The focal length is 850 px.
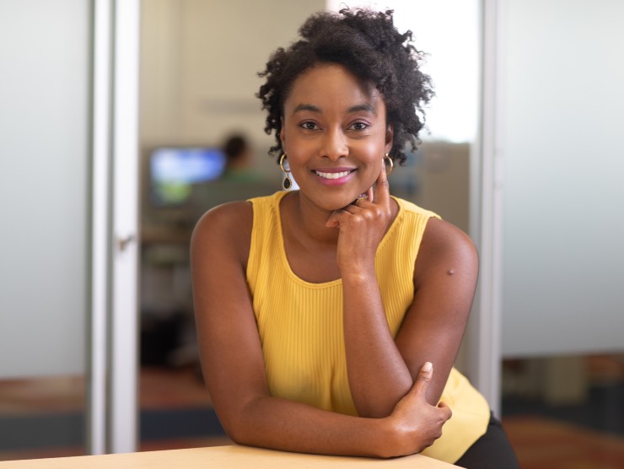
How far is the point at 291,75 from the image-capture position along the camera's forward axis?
1773mm

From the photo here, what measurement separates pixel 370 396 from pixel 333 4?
2.06m

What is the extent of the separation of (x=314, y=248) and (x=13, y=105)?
1476mm

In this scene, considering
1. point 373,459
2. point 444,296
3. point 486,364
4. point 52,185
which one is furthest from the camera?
point 486,364

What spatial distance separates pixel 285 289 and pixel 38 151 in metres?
1.43

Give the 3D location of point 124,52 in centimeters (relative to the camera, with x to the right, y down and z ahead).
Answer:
(-64, -62, 293)

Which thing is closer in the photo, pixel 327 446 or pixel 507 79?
pixel 327 446

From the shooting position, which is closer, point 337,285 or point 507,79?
point 337,285

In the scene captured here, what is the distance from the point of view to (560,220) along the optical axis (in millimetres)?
3467

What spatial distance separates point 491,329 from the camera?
3426 millimetres

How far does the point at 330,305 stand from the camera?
1804mm

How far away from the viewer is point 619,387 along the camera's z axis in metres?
3.87

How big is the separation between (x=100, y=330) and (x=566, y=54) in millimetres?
2097

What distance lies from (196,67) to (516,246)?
5123 millimetres

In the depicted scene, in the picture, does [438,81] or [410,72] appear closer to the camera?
[410,72]

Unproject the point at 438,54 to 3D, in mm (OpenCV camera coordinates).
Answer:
(502, -712, 3381)

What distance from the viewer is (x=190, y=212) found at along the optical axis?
254 inches

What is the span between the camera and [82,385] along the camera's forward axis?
299cm

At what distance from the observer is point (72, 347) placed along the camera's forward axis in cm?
295

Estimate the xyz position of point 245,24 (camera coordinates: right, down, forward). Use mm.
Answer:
(-275, -872, 3557)

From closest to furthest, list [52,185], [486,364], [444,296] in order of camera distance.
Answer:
[444,296] → [52,185] → [486,364]

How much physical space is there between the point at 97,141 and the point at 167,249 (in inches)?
165

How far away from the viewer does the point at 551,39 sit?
342 cm
